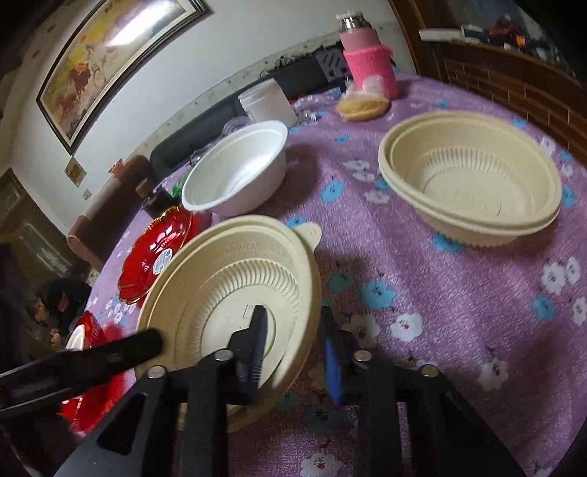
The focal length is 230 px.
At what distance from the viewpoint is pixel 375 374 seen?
67mm

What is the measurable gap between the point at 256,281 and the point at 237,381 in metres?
0.112

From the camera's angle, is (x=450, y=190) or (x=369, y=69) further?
(x=369, y=69)

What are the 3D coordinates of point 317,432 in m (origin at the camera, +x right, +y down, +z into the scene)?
(0.015, 0.096, 0.092)

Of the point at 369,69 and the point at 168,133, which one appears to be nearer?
the point at 369,69

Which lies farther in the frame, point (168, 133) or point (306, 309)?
point (168, 133)

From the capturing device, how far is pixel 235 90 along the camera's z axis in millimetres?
1259

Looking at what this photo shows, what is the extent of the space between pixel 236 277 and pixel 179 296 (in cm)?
5.2

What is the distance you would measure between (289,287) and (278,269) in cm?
1.5

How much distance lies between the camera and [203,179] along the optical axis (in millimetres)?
279

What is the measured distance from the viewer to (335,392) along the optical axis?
0.226ft

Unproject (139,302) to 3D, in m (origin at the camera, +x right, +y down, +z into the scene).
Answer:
(-0.207, 0.068, 0.255)

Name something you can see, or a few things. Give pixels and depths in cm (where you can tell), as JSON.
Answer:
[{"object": "purple flowered cloth", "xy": [459, 293], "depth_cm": 10.3}, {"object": "pink-sleeved flask", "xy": [367, 55]}]

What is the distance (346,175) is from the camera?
0.210 metres

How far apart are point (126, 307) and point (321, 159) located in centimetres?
34.6

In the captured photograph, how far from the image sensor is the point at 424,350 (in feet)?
0.317

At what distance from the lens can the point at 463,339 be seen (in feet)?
0.287

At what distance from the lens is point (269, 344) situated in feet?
0.466
